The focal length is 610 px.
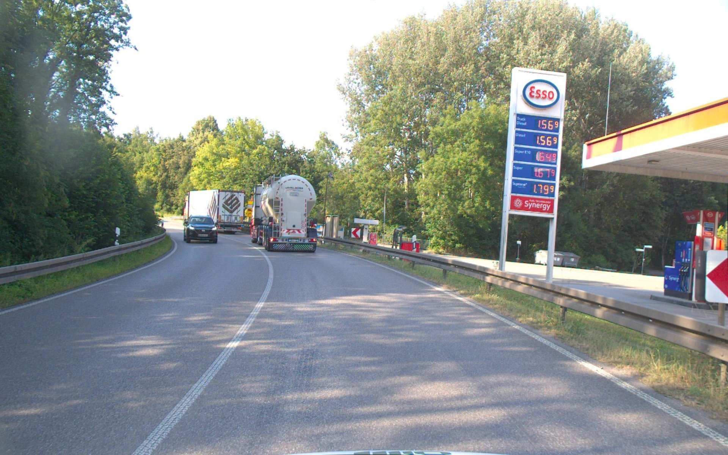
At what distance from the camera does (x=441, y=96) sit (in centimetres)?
7140

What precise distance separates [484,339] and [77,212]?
16822 mm

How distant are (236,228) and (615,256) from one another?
162ft

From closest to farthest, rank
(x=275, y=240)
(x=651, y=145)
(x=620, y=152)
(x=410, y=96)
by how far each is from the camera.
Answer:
1. (x=651, y=145)
2. (x=620, y=152)
3. (x=275, y=240)
4. (x=410, y=96)

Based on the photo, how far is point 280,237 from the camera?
30641mm

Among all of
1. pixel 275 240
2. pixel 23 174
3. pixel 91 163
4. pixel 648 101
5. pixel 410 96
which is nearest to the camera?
pixel 23 174

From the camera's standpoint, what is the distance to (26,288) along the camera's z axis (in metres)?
12.0

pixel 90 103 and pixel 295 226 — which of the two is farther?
pixel 90 103

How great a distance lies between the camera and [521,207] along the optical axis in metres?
19.8

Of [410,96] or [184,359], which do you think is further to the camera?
[410,96]

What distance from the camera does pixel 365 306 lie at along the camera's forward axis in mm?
11567

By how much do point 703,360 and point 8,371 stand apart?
7165mm

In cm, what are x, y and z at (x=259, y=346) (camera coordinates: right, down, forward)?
(-140, 148, 772)

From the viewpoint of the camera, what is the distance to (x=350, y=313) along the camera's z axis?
1070 centimetres

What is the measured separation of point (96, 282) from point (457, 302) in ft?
30.1

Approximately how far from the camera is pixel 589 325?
10437 mm

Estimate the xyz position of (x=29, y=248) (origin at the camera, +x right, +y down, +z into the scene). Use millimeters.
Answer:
(-9023, 613, 16234)

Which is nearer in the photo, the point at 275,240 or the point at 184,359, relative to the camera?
the point at 184,359

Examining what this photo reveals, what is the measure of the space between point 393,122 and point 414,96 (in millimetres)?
3768

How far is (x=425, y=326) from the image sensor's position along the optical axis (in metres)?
9.39

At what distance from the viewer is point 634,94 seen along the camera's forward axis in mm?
75336

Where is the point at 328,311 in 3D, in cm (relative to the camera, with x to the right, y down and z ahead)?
(-74, 149, 1093)

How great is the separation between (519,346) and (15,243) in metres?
14.5
